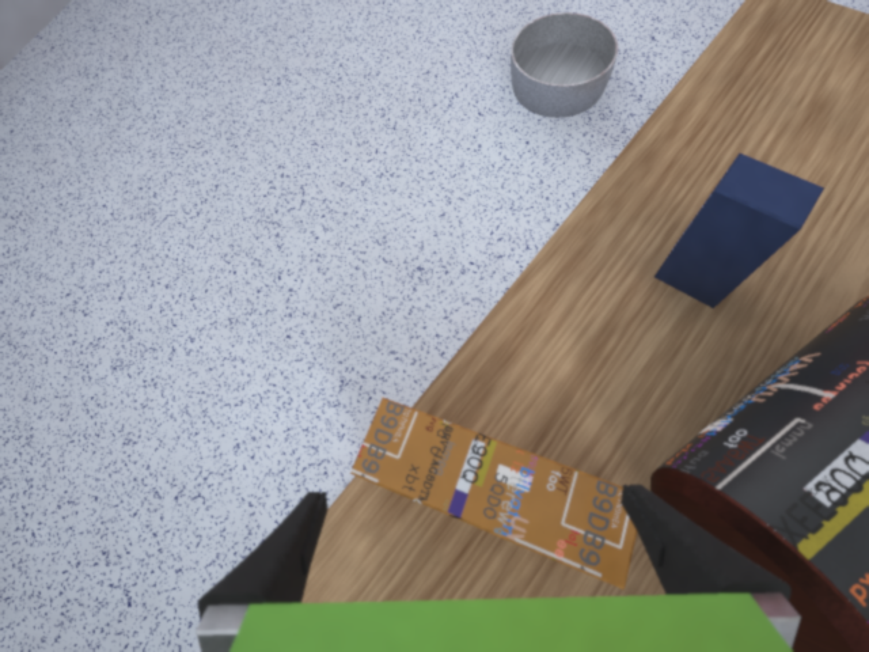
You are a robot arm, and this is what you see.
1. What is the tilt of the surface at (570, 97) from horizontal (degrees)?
88
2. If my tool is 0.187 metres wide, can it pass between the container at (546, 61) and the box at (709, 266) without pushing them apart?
no
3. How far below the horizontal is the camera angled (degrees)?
67
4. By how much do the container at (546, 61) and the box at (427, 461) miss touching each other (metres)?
0.185
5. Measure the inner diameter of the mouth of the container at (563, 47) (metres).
0.054
